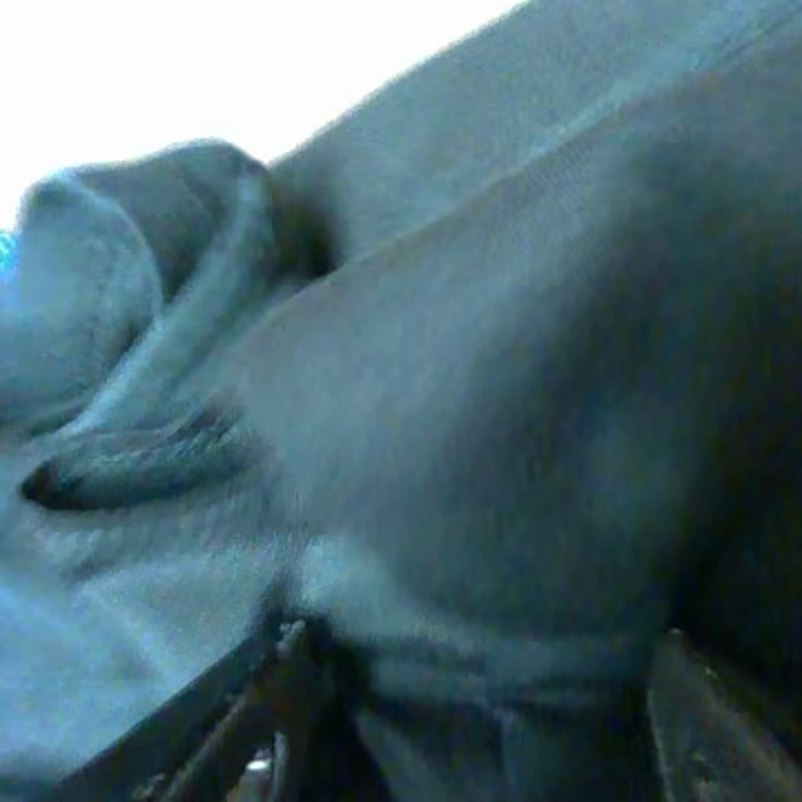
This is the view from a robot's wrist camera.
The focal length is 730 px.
1. Find the left/right offset of the black garment at (725, 370) relative to the tips of the gripper. [centimeters] Round it. Tell me briefly.
3 centimetres right.
2. From what the wrist cam shows, up or down to be dead-on the black garment at (725, 370)? Tell me briefly.
Up.
